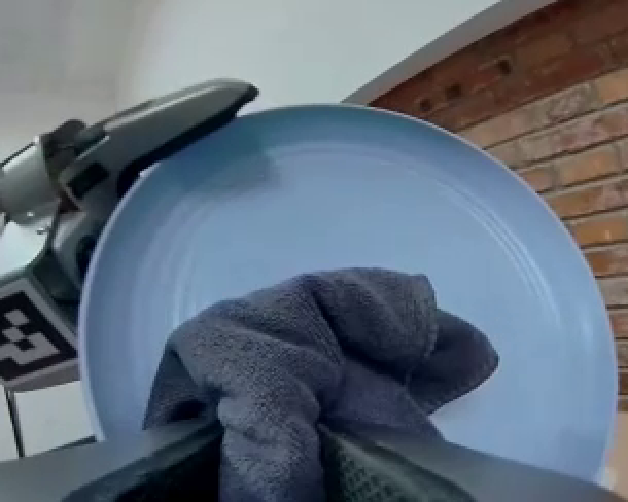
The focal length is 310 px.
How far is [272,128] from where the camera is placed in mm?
188

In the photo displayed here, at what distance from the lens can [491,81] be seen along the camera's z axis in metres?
0.629

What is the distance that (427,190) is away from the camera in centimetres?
21.5

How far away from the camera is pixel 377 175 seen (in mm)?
211

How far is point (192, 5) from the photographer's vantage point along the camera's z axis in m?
1.232

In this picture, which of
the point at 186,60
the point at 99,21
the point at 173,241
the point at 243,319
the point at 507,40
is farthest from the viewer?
the point at 99,21

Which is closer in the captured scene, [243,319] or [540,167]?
[243,319]

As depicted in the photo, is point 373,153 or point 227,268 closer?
point 227,268

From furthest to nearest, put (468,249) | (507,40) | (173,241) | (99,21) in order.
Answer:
(99,21) > (507,40) > (468,249) > (173,241)

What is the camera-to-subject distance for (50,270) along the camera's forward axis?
0.336ft

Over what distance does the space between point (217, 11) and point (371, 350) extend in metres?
1.498

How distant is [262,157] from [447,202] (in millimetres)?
130

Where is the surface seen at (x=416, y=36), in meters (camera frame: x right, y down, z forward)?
(0.226, -0.446, 0.576)

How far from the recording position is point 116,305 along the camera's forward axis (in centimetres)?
11.8

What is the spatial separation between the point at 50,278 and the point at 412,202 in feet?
0.699

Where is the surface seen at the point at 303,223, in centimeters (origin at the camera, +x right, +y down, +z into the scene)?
(-0.6, -1.7, 18.4)

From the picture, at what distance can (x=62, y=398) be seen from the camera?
1.445 m

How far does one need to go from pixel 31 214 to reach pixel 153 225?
62mm

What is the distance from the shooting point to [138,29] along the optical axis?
1.932m

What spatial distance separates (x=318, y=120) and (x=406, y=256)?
106 millimetres

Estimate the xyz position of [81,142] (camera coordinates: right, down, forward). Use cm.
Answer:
(-13.3, -6.5, 14.6)

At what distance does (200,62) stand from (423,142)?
4.742 ft

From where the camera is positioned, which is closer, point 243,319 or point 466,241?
point 243,319
